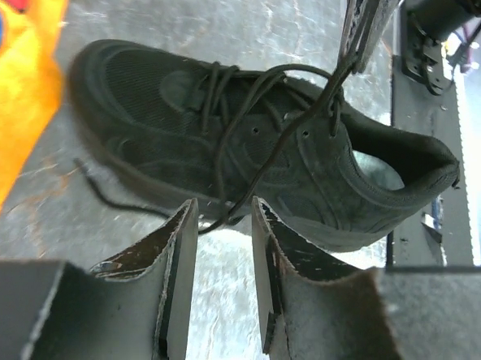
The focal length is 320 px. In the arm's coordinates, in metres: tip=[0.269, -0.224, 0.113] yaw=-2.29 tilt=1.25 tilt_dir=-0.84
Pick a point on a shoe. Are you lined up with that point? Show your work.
Shoe: at (186, 128)
Spot straight below the gripper: (180, 236)
Gap right in the image: about -0.013 m
Gap up in the image: about 0.057 m
Image right, in the arm's axes = (cos(yaw), sin(yaw)) = (cos(-2.29), sin(-2.29)) = (-0.659, -0.752)
Image up, in the arm's axes = (-sin(yaw), cos(yaw)) = (0.752, -0.659)
Move = gap right * image right + gap up * image up = -0.013 * (-0.659, -0.752) + 0.057 * (0.752, -0.659) = (0.051, -0.028) m
New position = tip + move = (0.269, -0.224) + (0.051, -0.028) = (0.320, -0.252) m
Distance to move = sqrt(0.051^2 + (-0.028)^2) = 0.058 m
Lined up (within 0.02 m)? 0.058 >= 0.02, so no
